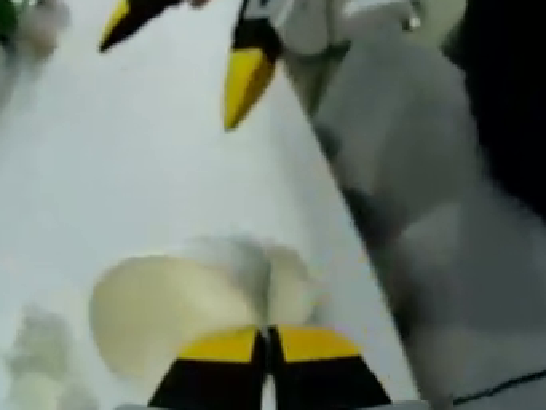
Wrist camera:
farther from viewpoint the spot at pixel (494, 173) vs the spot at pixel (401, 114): spot at pixel (401, 114)
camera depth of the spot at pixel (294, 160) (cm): 39.5
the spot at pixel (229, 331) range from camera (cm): 10.2
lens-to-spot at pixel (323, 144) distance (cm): 41.1
